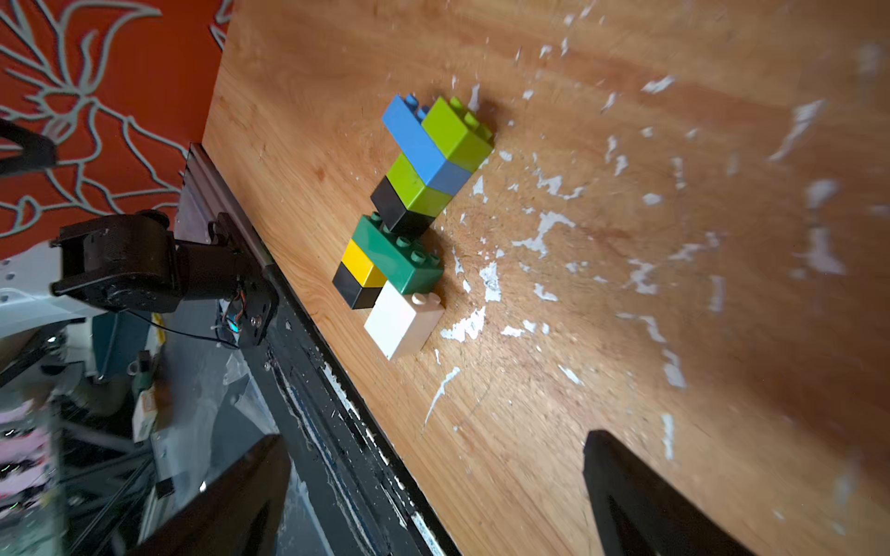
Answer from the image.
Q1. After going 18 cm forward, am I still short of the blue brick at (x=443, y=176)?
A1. No

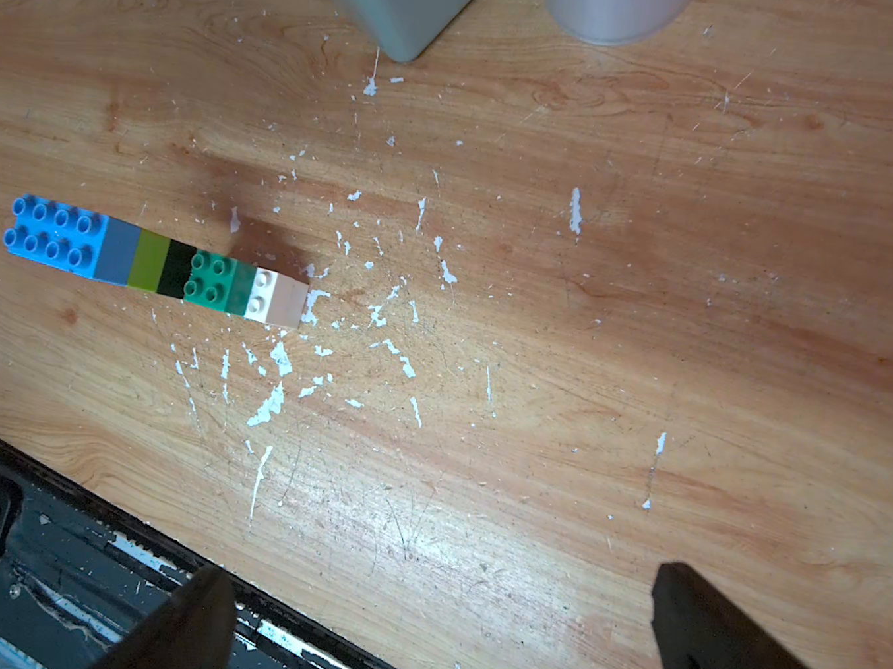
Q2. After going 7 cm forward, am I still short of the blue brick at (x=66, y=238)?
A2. Yes

